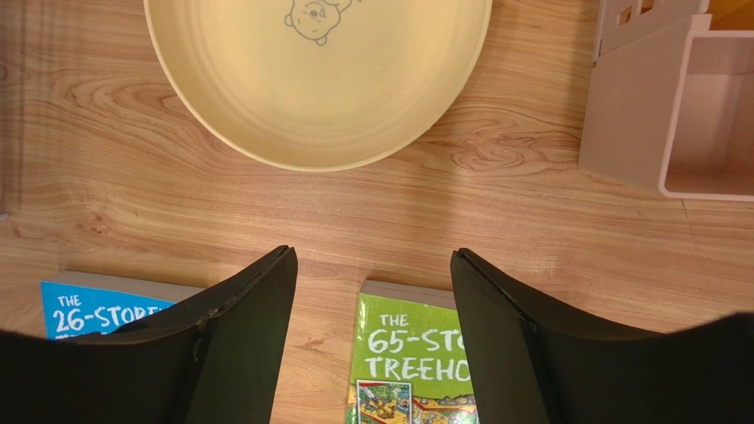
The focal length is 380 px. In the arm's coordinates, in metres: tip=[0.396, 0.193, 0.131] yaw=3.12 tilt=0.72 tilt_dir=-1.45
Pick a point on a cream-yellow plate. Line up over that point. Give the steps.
Cream-yellow plate: pixel (318, 80)
Spot straight below the gripper: (393, 207)
Error right in the image ≈ -0.050 m
Error up in the image ≈ 0.085 m
Image right, in the arm's axes = (cos(yaw), sin(yaw)) = (cos(3.12), sin(3.12)) = (-1.000, 0.022)
Image up, in the arm's axes = (-sin(yaw), cos(yaw)) = (-0.022, -1.000)
Move = error right * image right + error up * image up = -0.050 * (-1.000, 0.022) + 0.085 * (-0.022, -1.000) = (0.048, -0.086) m
Goal = tip + move = (0.396, 0.193) + (0.048, -0.086) = (0.444, 0.107) m
Distance to move = sqrt(0.048^2 + (-0.086)^2) = 0.098 m
Lined up before the move (within 0.02 m)? 0.098 >= 0.02, so no
